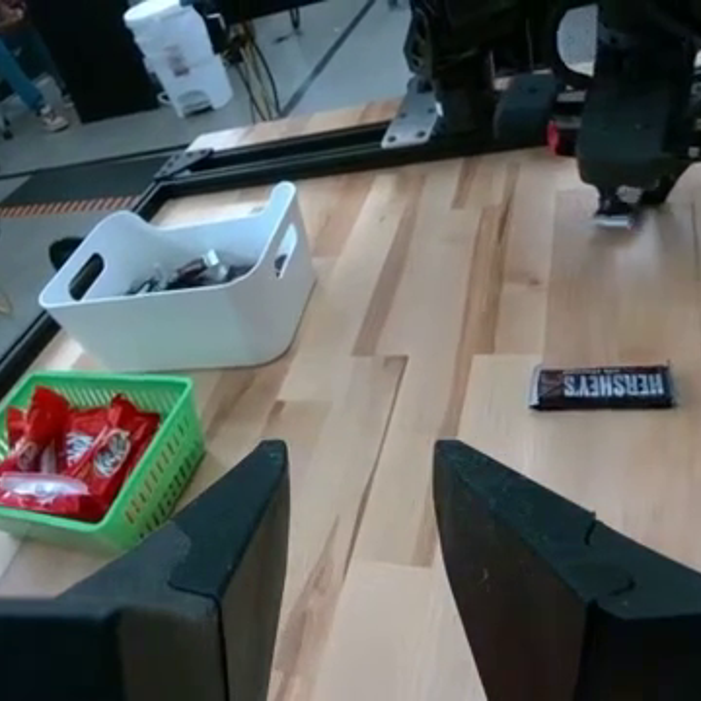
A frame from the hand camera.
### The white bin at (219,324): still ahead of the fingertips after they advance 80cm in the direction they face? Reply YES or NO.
NO

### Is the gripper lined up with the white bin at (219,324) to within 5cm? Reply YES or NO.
NO

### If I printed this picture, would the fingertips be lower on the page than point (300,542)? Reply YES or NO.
NO

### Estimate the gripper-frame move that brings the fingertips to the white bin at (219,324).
7.2cm to the left, 7.6cm down, 33.1cm forward

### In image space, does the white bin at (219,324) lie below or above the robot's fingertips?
above

